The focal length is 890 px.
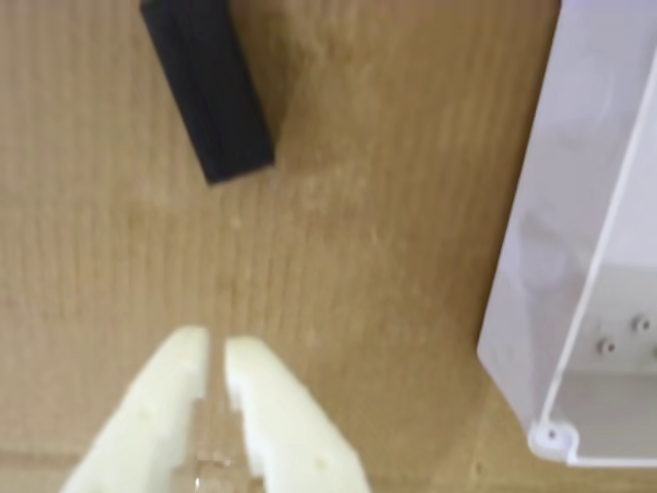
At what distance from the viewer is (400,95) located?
0.18 metres

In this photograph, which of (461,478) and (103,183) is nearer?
(103,183)

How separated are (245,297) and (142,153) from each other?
1.58 inches

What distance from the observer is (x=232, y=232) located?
19.1cm

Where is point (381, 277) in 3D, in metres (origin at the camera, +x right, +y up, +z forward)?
(0.012, -0.010, 0.195)

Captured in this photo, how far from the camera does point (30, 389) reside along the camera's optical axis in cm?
20.6

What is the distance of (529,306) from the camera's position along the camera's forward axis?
17.5cm

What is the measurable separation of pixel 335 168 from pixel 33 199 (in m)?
0.07

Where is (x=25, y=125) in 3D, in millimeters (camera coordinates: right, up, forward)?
(-65, 24, 188)

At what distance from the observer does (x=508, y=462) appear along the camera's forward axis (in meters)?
0.22

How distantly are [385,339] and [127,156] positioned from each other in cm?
7.2

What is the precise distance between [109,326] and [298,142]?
0.06 meters

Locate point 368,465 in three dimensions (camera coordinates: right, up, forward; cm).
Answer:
(1.1, -6.0, 22.3)

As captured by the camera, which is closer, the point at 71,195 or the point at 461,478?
the point at 71,195

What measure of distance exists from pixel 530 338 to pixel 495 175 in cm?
3.5

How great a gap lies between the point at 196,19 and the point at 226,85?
13 mm

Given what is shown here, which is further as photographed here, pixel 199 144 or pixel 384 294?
pixel 384 294

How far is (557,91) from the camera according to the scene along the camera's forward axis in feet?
0.55

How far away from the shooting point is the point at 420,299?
19.8 cm

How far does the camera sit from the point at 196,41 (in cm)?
16.2

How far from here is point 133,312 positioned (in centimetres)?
19.9
